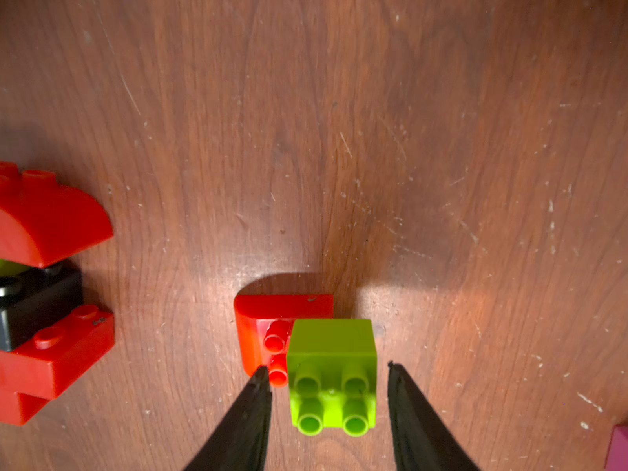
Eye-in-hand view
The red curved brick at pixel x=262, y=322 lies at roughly 11.4 cm from the camera.
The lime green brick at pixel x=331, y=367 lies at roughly 8.8 cm from the camera.
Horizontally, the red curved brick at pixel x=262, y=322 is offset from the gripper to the left.
